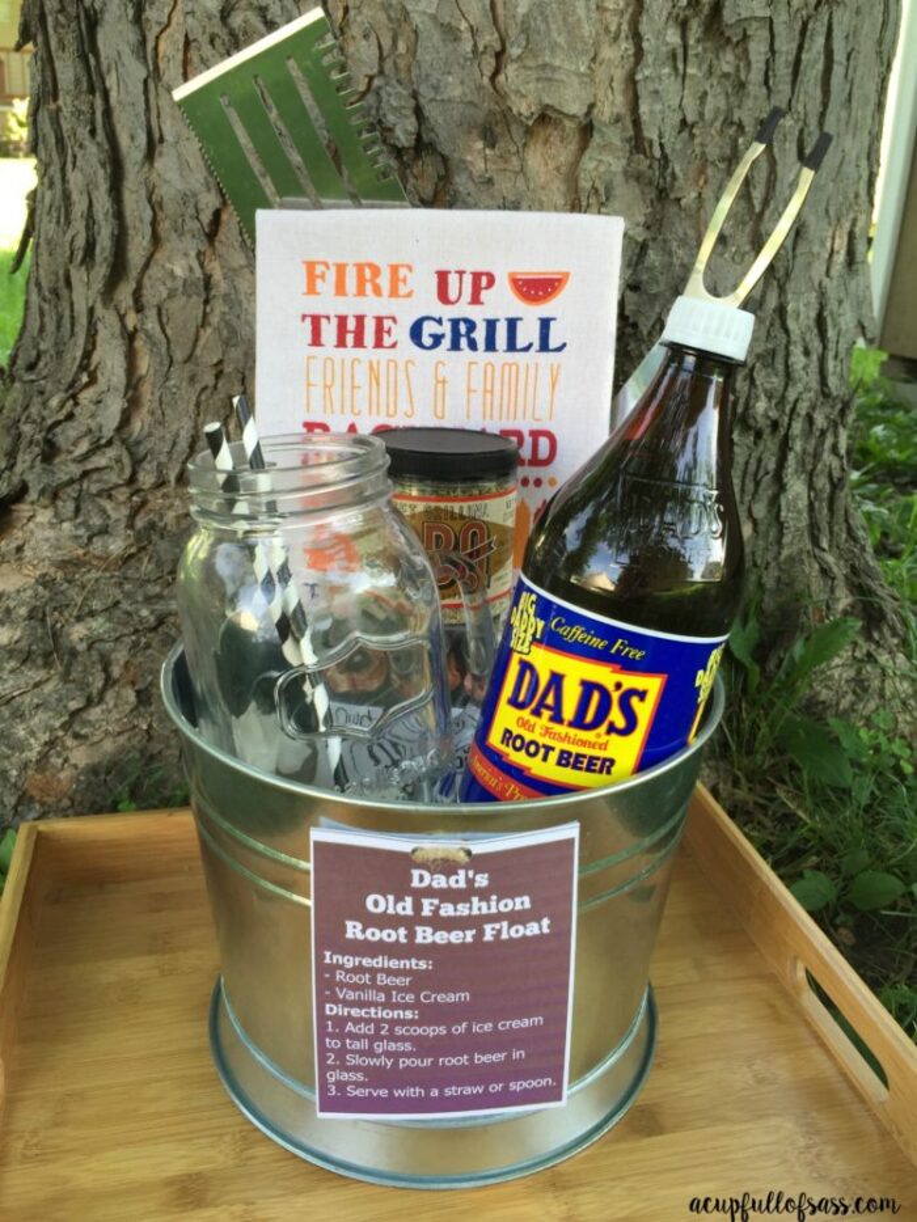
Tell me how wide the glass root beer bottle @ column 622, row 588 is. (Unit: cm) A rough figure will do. That'd be about 9 centimetres.
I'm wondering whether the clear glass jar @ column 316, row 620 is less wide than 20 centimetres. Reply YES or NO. YES.
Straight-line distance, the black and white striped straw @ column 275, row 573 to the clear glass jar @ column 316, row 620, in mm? The distance is about 40 millimetres.
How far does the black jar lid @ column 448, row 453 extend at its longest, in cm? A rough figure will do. Approximately 6 centimetres.
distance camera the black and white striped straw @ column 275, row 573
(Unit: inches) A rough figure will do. 23 inches, roughly.
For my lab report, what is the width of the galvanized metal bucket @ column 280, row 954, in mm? About 180 millimetres.
